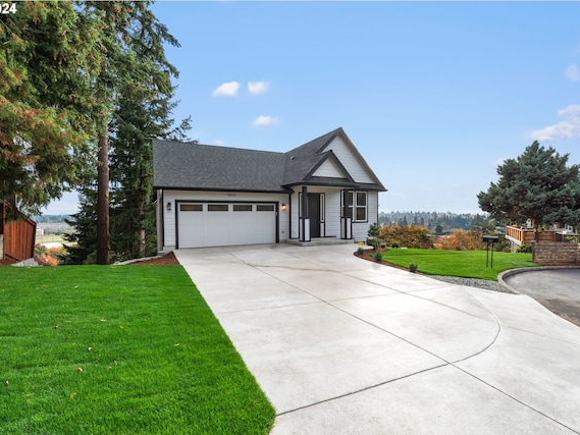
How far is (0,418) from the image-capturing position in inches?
82.1

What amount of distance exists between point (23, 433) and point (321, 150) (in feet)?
48.9

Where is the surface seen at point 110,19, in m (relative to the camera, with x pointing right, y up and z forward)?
(-6.65, 7.35, 10.74)

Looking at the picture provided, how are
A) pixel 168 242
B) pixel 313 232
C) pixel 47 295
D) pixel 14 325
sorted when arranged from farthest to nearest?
pixel 313 232 > pixel 168 242 > pixel 47 295 > pixel 14 325

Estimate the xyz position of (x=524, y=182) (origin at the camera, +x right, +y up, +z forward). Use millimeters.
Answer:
(16511, 2450, 19652)

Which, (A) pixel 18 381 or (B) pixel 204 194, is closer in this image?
(A) pixel 18 381

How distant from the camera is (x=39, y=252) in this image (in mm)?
24567

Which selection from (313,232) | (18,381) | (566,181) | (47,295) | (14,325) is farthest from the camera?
(566,181)

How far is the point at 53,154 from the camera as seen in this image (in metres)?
6.43

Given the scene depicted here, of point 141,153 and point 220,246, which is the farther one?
point 141,153

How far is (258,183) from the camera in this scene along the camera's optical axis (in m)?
14.5

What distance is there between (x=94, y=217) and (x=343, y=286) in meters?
20.8

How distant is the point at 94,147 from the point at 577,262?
58.2ft

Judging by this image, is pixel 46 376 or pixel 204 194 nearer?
pixel 46 376

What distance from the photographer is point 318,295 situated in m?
5.86

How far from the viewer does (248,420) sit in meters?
2.15

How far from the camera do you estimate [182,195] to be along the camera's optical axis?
42.5ft

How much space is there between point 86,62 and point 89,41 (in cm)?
53

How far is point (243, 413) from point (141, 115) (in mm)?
22063

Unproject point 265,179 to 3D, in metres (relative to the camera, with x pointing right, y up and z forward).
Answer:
(-1.28, 2.00, 15.06)

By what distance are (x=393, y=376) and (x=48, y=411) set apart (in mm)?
2970

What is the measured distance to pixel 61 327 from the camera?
3789 mm

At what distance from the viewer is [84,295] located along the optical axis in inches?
207
